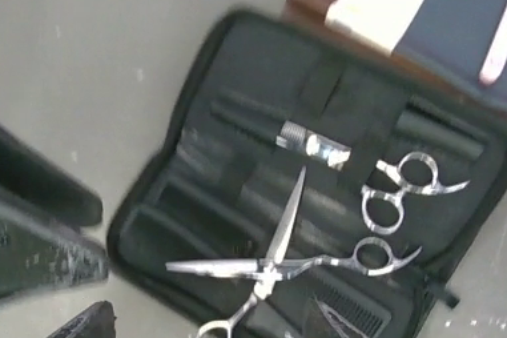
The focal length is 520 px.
**10 cm forward along the gripper axis — would that still leave it short of the case at (x=209, y=198)? True or false?**
true

**Test item: indicate whether the scissors at (x=433, y=188) is located left or right of the gripper.**
right

**how far in front of the tool tip is the scissors at (x=433, y=188), along the approach**
16 cm

